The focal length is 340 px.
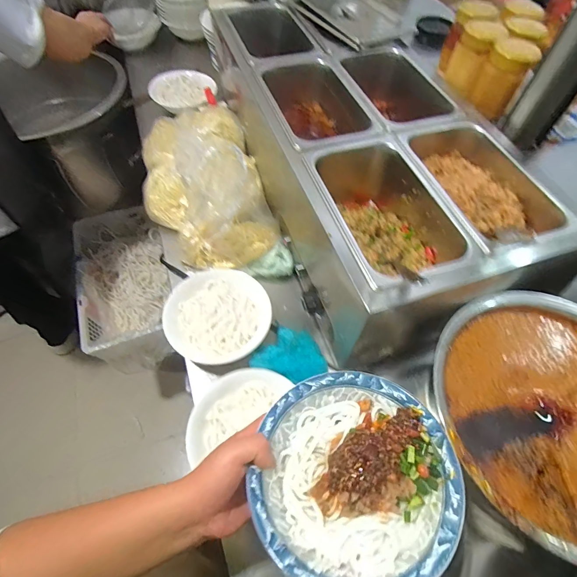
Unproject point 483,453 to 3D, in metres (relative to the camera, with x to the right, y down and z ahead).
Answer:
(0.230, 0.195, 0.406)

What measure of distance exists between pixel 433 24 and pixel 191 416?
0.942 metres

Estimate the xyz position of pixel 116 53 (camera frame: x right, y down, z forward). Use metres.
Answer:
(-0.518, -0.707, 1.038)

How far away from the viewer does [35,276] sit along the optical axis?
1163mm

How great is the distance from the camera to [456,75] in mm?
632

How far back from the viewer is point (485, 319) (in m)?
0.491

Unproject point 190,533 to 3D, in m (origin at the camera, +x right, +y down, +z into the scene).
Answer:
(-0.085, 0.210, 0.297)

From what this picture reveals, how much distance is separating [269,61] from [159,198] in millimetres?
343

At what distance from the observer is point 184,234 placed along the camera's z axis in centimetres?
65.3

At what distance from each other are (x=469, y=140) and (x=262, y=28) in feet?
1.820

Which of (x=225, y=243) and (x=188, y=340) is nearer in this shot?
(x=188, y=340)

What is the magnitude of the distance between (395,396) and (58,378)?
1513 millimetres

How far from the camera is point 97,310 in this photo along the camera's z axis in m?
1.001

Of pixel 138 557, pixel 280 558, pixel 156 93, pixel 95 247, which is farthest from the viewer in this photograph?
pixel 95 247

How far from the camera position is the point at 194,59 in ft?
3.841

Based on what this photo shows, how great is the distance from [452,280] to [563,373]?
20.9 cm

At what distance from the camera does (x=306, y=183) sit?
490mm

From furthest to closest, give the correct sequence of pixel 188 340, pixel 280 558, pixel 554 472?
pixel 188 340
pixel 554 472
pixel 280 558

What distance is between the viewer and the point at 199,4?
1063 mm

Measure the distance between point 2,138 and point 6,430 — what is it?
1.200m

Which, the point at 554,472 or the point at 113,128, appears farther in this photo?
the point at 113,128

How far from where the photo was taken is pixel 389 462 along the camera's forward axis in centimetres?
30.2

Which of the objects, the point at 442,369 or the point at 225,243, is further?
the point at 225,243
